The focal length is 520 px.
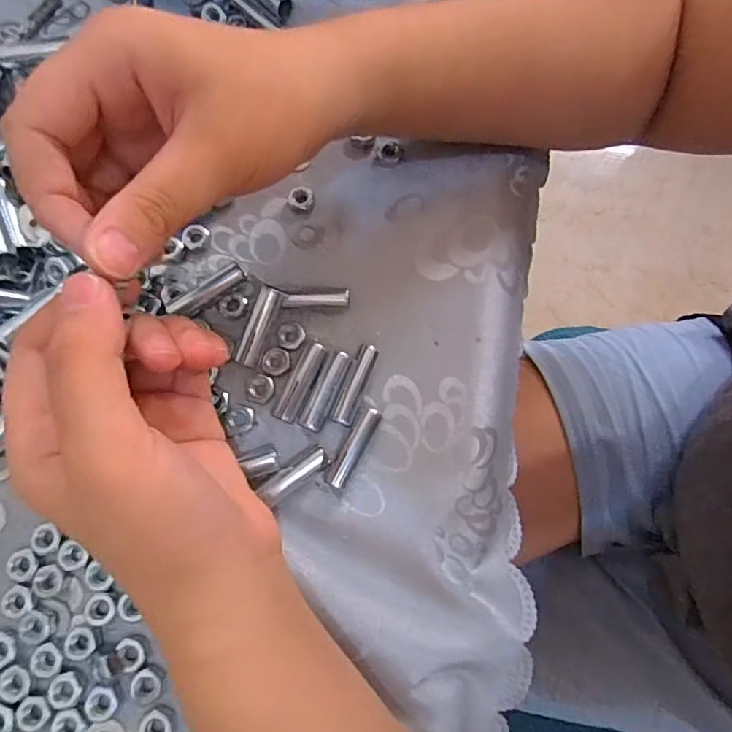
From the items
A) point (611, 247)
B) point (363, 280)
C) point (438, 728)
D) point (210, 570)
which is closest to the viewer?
point (210, 570)

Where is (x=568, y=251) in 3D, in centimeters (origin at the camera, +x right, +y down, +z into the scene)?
(41.8, -23.7, 105.6)

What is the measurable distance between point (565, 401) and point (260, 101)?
0.907 ft

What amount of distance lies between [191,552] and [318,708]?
2.82 inches

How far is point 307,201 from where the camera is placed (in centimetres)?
27.4

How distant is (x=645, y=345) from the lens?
0.39 meters

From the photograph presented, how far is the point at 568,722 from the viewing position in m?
0.47

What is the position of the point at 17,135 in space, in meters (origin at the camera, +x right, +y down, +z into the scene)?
(-0.099, -0.066, 0.152)

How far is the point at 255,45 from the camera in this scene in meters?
0.17

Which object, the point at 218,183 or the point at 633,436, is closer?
the point at 218,183

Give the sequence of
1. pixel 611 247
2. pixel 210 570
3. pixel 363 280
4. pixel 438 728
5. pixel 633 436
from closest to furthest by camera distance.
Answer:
1. pixel 210 570
2. pixel 438 728
3. pixel 363 280
4. pixel 633 436
5. pixel 611 247

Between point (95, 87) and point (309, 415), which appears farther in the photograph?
point (309, 415)

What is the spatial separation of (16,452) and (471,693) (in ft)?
0.66

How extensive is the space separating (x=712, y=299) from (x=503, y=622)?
44.83 inches

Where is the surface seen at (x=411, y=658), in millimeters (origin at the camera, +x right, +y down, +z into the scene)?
(19, 124, 220)

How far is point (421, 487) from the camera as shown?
23.9 cm

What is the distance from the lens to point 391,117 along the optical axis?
0.753ft

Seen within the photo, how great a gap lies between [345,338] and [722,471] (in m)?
0.23

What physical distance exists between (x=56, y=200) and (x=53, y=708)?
0.20 m

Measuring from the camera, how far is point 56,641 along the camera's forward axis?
0.23 meters

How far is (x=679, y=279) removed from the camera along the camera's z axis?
1099 mm

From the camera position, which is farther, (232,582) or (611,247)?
(611,247)

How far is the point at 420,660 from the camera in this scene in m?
0.22
